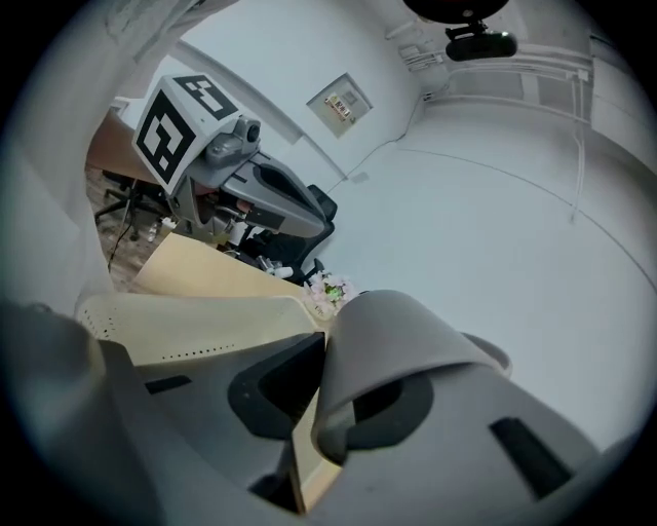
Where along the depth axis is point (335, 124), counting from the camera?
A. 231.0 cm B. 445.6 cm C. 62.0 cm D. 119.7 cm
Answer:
D.
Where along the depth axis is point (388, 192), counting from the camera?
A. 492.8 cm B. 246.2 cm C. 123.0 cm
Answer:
C.
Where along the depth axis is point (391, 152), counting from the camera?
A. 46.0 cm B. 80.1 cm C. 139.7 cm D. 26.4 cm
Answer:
C.
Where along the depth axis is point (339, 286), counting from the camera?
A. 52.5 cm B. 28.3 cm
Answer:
A.
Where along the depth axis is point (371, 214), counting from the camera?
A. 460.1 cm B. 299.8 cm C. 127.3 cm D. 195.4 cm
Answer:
C.
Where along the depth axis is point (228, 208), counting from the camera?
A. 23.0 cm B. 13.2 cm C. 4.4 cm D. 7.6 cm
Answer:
B.
